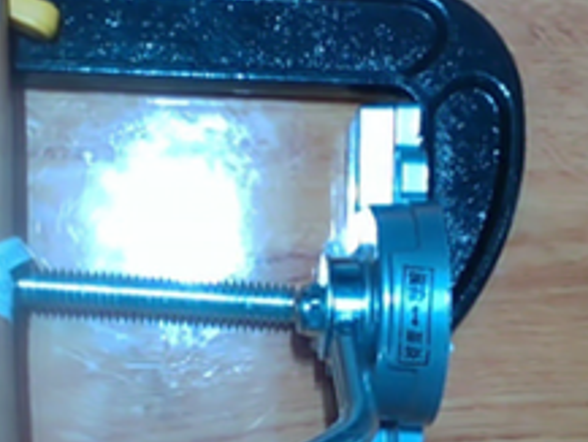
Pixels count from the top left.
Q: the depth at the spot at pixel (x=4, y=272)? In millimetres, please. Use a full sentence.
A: The camera is separated from the spot at pixel (x=4, y=272) by 417 mm.
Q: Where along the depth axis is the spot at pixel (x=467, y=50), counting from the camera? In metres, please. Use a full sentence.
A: Relative to the camera, the spot at pixel (x=467, y=50) sits at a depth of 0.470 m.
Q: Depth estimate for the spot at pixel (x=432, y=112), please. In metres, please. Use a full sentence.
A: The depth of the spot at pixel (x=432, y=112) is 0.465 m.
